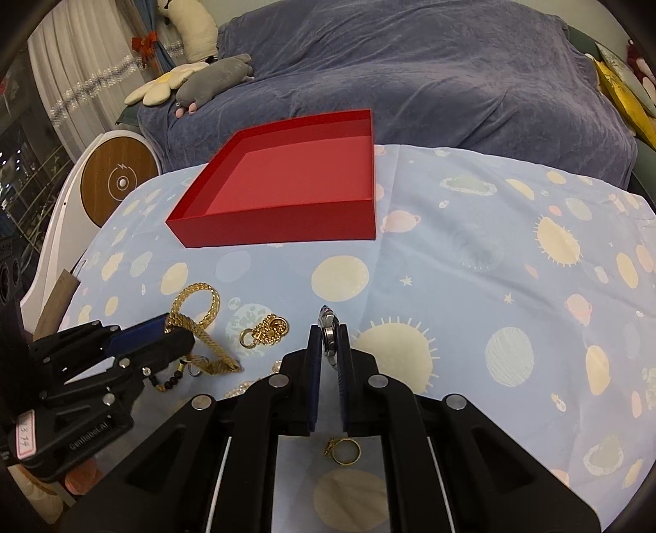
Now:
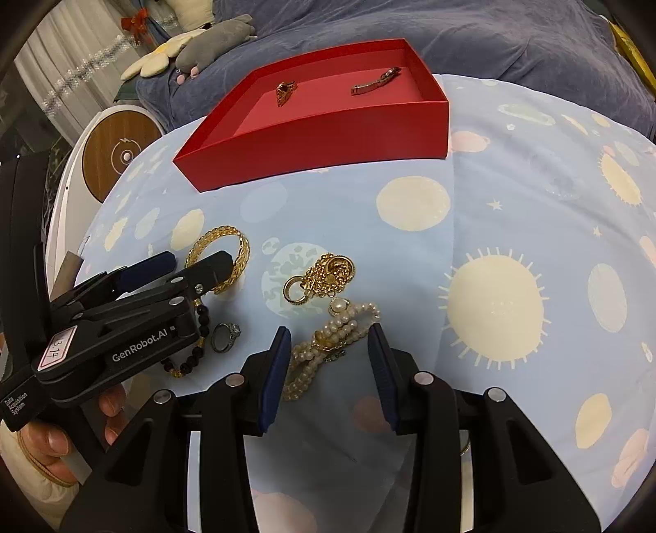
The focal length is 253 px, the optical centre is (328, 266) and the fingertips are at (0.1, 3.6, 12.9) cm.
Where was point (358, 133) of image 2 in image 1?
[303, 222]
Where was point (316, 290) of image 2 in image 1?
[261, 340]
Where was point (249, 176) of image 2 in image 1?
[223, 242]
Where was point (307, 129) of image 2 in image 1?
[264, 216]
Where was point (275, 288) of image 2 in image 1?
[234, 335]
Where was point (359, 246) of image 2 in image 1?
[294, 309]
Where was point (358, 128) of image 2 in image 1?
[302, 218]
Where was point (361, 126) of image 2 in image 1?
[304, 217]
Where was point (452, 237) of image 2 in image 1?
[363, 307]
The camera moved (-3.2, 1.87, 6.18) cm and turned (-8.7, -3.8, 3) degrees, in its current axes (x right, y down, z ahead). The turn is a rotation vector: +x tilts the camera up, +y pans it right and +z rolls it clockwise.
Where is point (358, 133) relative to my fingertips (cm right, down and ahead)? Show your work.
In image 1: (303, 222)
Lens distortion: too large to triangulate
Depth ≈ 16.1 cm
Right of the camera ≈ 2.1 cm
Down from the camera ≈ -9.4 cm
From the fingertips = (right, down, depth) − fingertips = (2.1, -9.4, 16.1) − (0.1, 3.6, 12.9) = (2.0, -13.0, 3.2) cm
If I closed now, would that point be between the fingertips? no
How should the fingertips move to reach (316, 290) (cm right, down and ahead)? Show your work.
In image 1: (261, 340)
Lens distortion: too large to triangulate
Depth ≈ 14.7 cm
Right of the camera = (x − centre x) × depth ÷ focal length = (316 − 328) × 14.7 ÷ 253 = -0.7 cm
Down from the camera = (y − centre y) × depth ÷ focal length = (290 − 266) × 14.7 ÷ 253 = 1.4 cm
From the fingertips = (right, down, depth) − fingertips = (-0.7, 1.4, 14.7) − (0.1, 3.6, 12.9) = (-0.8, -2.2, 1.8) cm
If I closed now, would that point be between the fingertips? no
